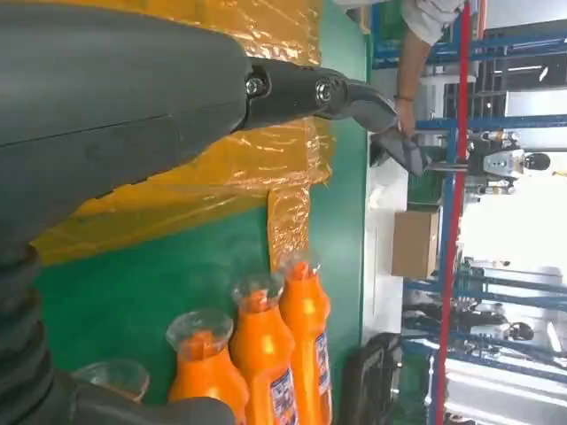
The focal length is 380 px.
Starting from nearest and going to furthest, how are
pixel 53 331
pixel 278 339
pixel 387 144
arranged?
pixel 53 331 < pixel 278 339 < pixel 387 144

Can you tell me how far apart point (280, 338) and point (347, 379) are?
45.1 centimetres

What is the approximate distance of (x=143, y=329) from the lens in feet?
1.127

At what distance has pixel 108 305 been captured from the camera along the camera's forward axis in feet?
1.023

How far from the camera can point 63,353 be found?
11.08 inches

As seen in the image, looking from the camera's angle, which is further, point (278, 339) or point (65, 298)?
point (278, 339)

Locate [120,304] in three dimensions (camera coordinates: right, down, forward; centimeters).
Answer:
(-13.4, 7.6, 32.2)

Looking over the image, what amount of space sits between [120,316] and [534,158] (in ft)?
10.087

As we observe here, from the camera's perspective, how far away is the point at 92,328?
11.84 inches

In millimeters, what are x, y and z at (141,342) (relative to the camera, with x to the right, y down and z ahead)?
(-125, 115, 342)

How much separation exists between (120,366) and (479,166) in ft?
9.814

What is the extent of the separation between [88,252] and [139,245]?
0.159 ft

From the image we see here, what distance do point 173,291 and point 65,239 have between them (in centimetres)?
12.1

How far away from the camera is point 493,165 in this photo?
2.729 metres

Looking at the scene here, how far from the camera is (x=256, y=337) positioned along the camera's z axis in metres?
0.422

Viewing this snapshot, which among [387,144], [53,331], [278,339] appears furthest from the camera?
[387,144]

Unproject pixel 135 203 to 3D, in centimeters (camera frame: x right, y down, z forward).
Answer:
(-12.3, -0.8, 32.3)

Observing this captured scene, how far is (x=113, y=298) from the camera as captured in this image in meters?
0.316

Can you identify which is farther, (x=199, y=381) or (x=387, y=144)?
(x=387, y=144)

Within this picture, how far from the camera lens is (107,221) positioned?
0.999 ft

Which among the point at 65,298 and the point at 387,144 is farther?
the point at 387,144

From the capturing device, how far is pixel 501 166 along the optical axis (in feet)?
8.862

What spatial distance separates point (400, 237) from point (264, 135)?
786 mm
